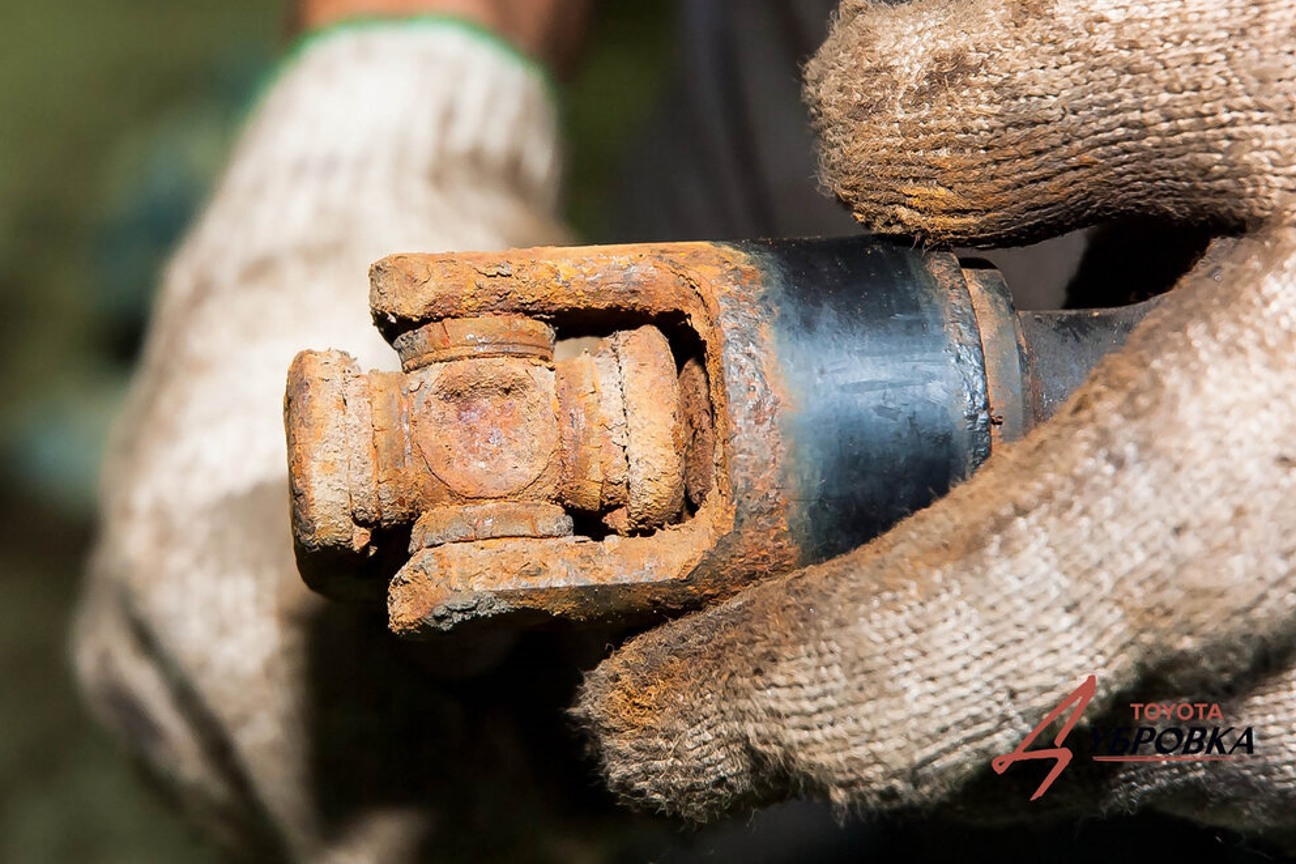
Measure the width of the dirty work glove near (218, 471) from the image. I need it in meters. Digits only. 0.098
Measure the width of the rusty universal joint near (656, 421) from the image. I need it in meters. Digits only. 0.047
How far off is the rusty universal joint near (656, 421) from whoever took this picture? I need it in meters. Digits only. 0.226
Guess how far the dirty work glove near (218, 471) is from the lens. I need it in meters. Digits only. 0.325
